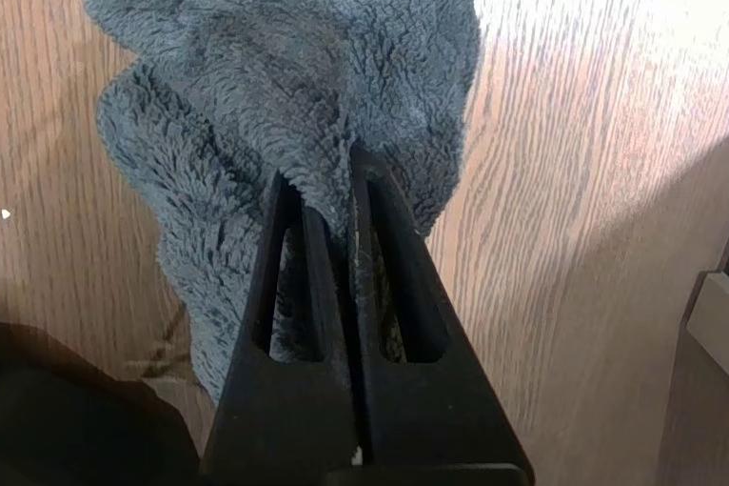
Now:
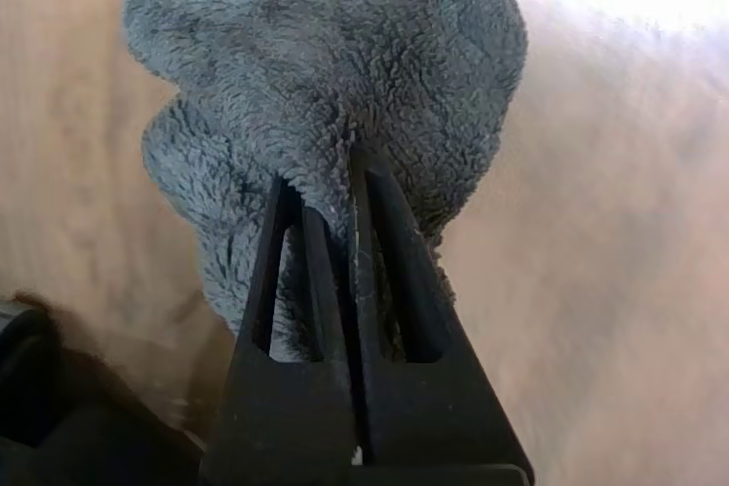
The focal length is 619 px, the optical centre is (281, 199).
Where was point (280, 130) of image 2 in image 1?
moved
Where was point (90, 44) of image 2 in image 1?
out of view
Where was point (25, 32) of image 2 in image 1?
out of view
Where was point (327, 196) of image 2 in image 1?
moved
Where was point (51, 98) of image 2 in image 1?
out of view
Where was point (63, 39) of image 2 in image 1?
out of view
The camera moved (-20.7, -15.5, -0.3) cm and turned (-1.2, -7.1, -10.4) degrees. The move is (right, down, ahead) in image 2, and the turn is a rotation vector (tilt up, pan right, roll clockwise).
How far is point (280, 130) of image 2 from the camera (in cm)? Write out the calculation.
Same point in image 1: it moved, so can't triangulate
Depth ≈ 12.1 cm
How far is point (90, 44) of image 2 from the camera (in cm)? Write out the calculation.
Same point in image 1: out of view, so can't triangulate
Depth ≈ 48.1 cm
